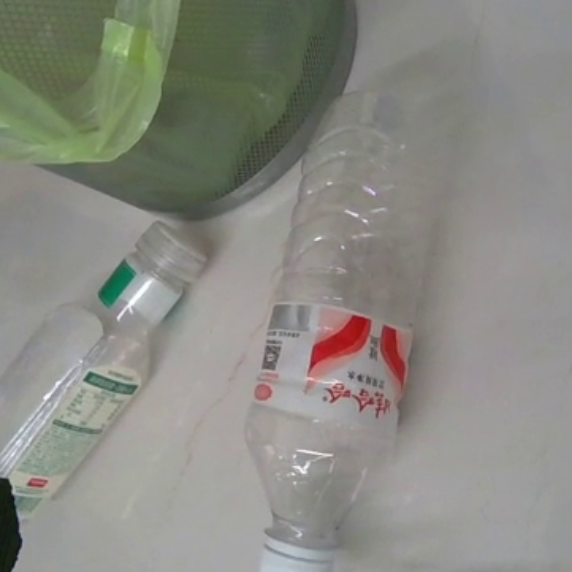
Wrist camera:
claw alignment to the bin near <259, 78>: Left: 3 cm and up: 3 cm.
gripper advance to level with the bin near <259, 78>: 27 cm.
